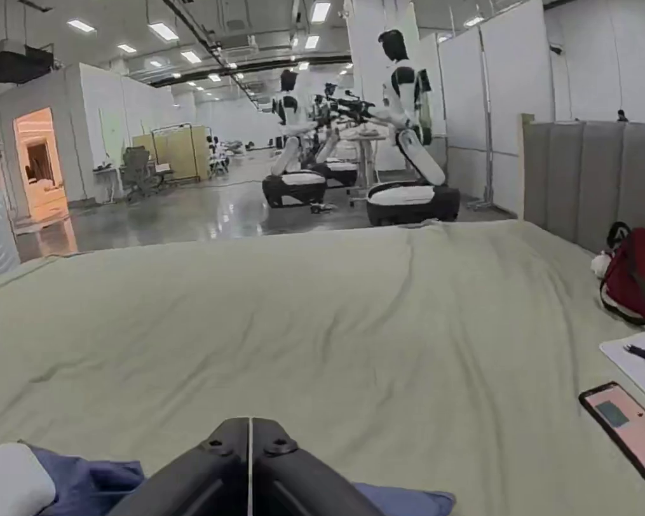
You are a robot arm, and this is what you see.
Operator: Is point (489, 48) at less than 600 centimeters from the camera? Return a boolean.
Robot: True
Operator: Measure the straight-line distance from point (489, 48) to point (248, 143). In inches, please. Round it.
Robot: approx 235 inches
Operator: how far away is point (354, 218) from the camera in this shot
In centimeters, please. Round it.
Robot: Roughly 340 centimeters.
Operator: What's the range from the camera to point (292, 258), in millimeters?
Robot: About 968 millimeters.
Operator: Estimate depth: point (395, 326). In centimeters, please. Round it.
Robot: 59 centimeters.
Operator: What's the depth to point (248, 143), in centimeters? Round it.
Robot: Point (248, 143) sits about 778 centimeters away.
